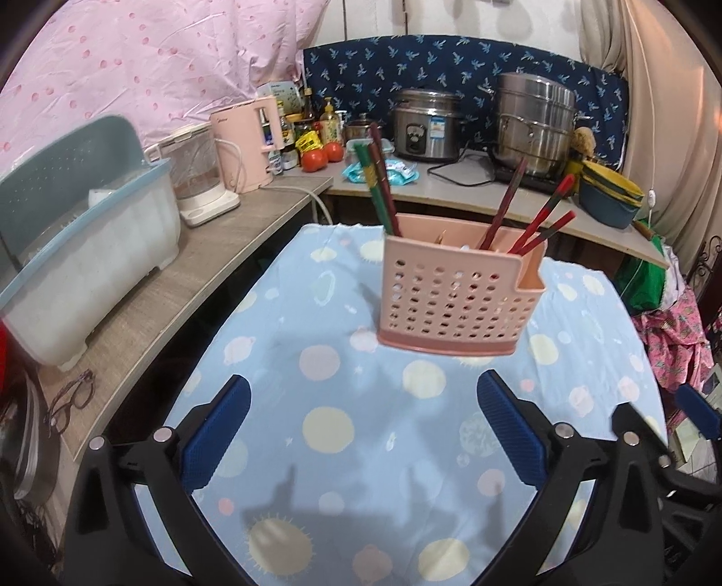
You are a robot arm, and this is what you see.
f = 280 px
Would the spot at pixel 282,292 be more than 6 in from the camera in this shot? yes
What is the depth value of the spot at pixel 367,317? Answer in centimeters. 37.0 cm
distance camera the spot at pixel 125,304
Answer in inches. 13.4 in
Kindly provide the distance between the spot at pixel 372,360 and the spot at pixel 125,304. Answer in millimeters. 413 mm
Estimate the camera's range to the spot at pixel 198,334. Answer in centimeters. 37.5 cm
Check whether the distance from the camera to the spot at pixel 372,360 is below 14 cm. no
